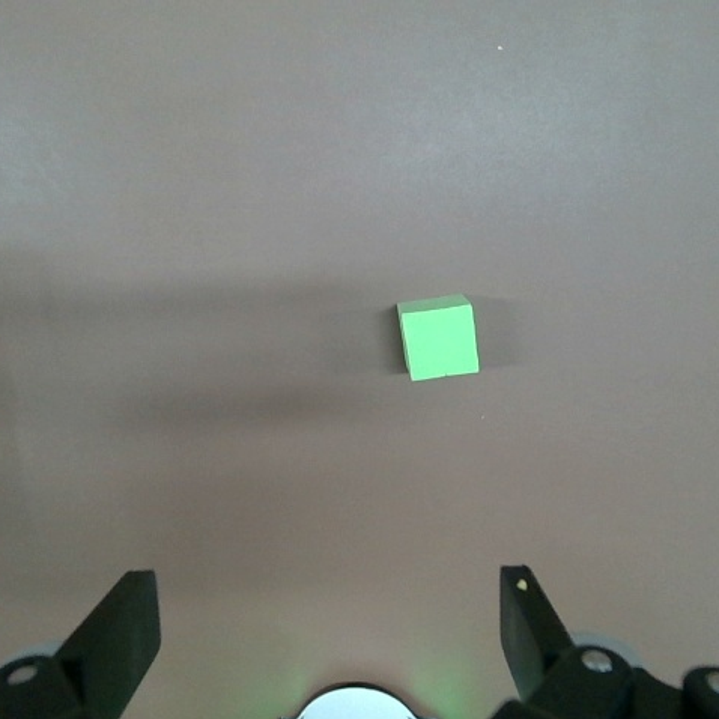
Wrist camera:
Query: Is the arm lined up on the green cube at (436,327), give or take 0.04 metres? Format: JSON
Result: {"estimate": false}
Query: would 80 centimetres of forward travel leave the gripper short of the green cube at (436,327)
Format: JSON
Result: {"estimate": false}
